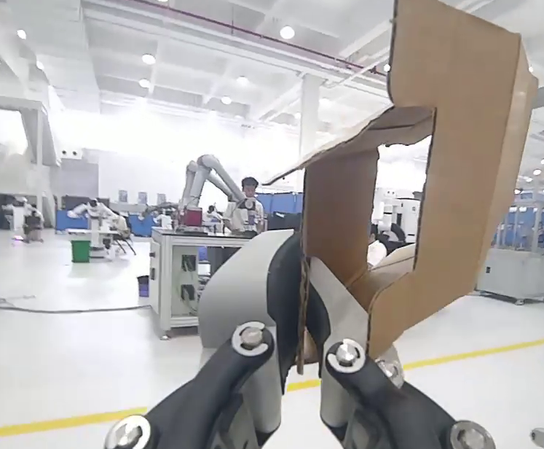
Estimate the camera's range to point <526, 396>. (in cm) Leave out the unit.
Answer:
207.5
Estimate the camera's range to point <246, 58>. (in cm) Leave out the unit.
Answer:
695.6
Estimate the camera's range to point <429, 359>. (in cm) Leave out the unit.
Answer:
269.1
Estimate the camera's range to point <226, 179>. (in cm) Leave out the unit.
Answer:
357.9
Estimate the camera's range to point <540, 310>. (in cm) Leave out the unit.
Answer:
452.6
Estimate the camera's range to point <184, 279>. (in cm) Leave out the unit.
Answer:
308.3
